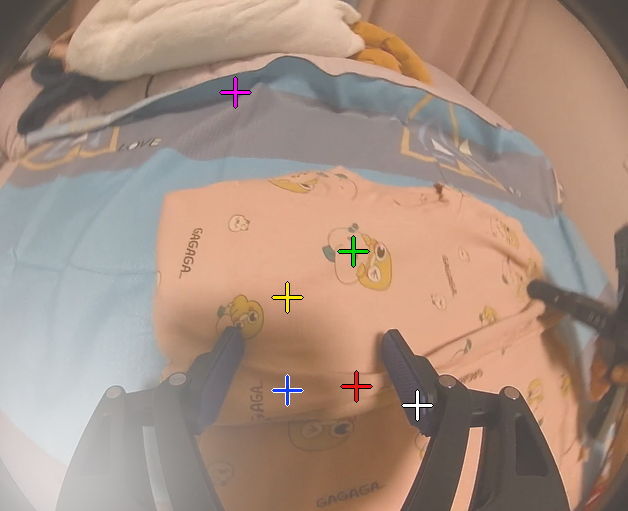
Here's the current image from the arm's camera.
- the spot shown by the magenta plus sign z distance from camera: 0.241 metres.
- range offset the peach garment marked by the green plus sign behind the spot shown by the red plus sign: 0.037 metres.
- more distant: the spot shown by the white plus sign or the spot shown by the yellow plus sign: The spot shown by the yellow plus sign.
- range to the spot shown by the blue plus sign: 0.096 metres.
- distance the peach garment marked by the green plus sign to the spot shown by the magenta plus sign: 0.271 metres.
